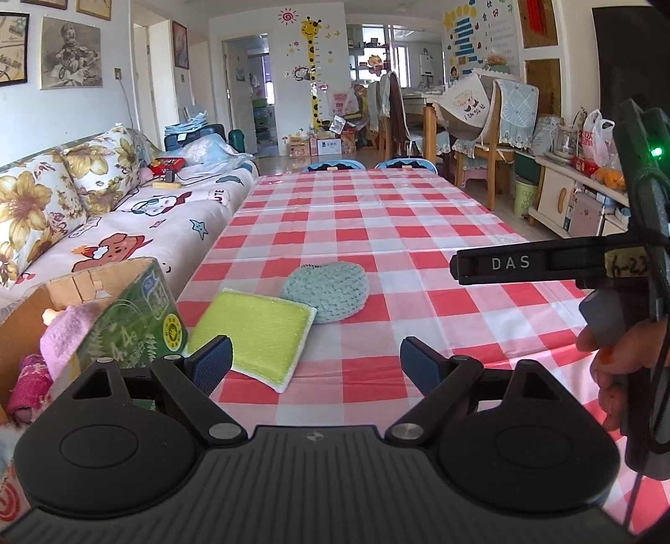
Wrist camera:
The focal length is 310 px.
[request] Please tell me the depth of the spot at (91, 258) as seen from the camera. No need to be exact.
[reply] 0.8 m.
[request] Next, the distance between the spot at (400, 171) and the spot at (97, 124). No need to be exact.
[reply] 1.8 m.
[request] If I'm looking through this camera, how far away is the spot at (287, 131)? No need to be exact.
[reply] 4.1 m.
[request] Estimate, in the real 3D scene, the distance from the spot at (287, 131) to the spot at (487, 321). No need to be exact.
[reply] 4.4 m.
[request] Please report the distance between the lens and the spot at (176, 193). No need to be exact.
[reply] 1.3 m.
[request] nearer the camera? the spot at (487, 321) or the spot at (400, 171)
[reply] The spot at (487, 321).
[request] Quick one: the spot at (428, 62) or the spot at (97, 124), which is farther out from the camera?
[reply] The spot at (428, 62).
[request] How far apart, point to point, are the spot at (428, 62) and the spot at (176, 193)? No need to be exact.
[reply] 6.1 m.
